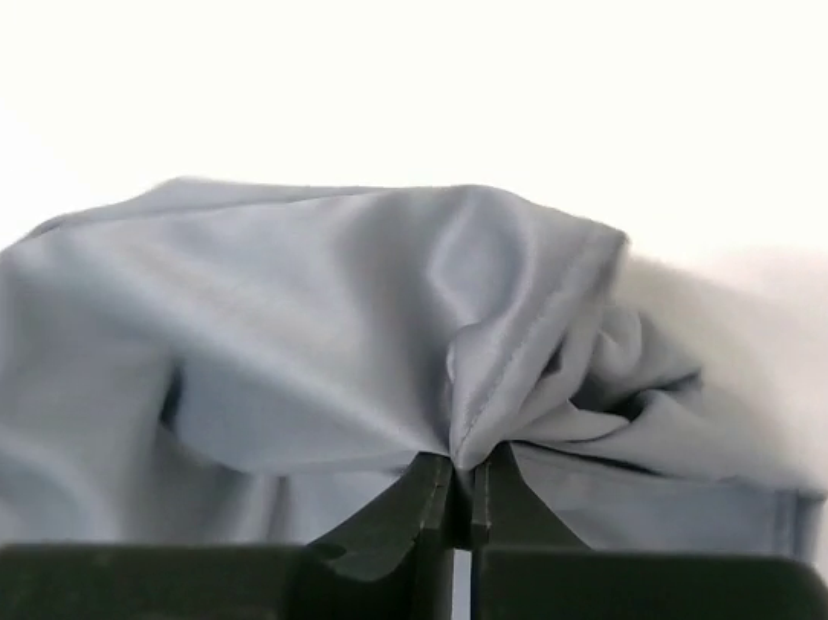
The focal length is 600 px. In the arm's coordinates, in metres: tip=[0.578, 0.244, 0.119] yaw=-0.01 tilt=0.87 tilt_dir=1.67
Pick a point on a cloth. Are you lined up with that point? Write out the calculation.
Cloth: at (228, 358)
Spot straight below the gripper: (512, 408)
Offset right in the image ~ -0.068 m
Offset up in the image ~ 0.020 m
Image right, in the arm's axes = (cos(yaw), sin(yaw)) = (cos(-0.01), sin(-0.01)) = (1.000, -0.010)
Image up, in the arm's axes = (-sin(yaw), cos(yaw)) = (0.010, 1.000)
Move = offset right * image right + offset up * image up = -0.068 * (1.000, -0.010) + 0.020 * (0.010, 1.000) = (-0.068, 0.021) m
Goal = tip + move = (0.578, 0.244) + (-0.068, 0.021) = (0.510, 0.265) m
Length of the move = sqrt((-0.068)**2 + 0.021**2) = 0.071 m
Lined up (within 0.02 m)? 0.071 >= 0.02, so no
